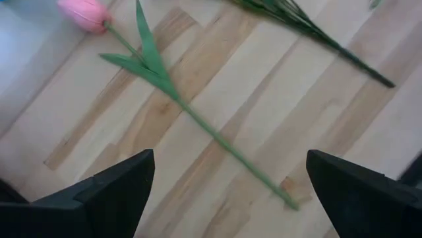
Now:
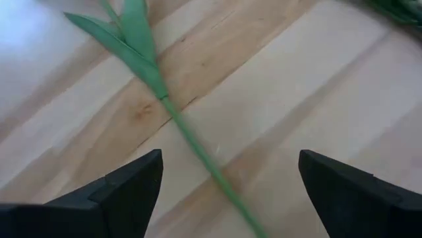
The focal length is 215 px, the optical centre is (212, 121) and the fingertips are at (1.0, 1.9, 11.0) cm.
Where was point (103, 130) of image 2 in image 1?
[142, 124]
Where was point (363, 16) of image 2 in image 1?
[284, 30]
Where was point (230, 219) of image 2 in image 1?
[228, 160]
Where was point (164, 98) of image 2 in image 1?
[177, 98]
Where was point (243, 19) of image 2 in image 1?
[215, 41]
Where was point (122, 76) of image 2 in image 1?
[147, 88]
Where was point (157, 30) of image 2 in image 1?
[164, 56]
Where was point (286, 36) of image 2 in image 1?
[242, 49]
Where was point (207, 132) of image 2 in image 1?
[206, 113]
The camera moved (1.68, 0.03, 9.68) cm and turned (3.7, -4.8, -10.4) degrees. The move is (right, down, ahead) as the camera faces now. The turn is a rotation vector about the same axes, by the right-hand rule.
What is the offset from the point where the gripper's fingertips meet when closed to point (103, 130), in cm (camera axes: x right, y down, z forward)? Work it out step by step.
Match in image 1: (142, 124)
Lens distortion: small
Without the rotation = (142, 124) rotated by (-3.7, 4.8, 10.4) degrees = (161, 127)
Disparity in x = 161 − 103 = 58 px
Pixels from centre = 161 − 212 = -51 px
Depth = (focal length × move right − pixels from centre × move ahead) ÷ disparity = (215 × 1.68 − (-51) × 9.68) ÷ 58 = (361.2 − (-493.68)) ÷ 58 = 854.88 ÷ 58 = 14.7 cm
Right of the camera ≈ -7.6 cm
Down from the camera ≈ 0.7 cm
Offset = (right, down, depth) − fingertips = (-7.6, 0.7, 14.7) − (1.0, 1.9, 11.0) = (-8.6, -1.2, 3.7) cm
Would closing now pinch that exact spot? no
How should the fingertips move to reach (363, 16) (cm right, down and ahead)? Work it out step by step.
Match in image 1: (284, 30)
Lens distortion: small
Without the rotation = (284, 30) rotated by (-3.7, 4.8, 10.4) degrees = (317, 59)
Disparity in x = 317 − 363 = -46 px
Pixels from centre = 317 − 212 = 105 px
Depth = (focal length × move right − pixels from centre × move ahead) ÷ disparity = (215 × 1.68 − 105 × 9.68) ÷ (-46) = (361.2 − 1016.4) ÷ (-46) = -655.2 ÷ (-46) = 14.2 cm
Right of the camera ≈ 10.1 cm
Down from the camera ≈ -7.1 cm
Offset = (right, down, depth) − fingertips = (10.1, -7.1, 14.2) − (1.0, 1.9, 11.0) = (9.1, -9.0, 3.2) cm
Would closing now pinch that exact spot? no
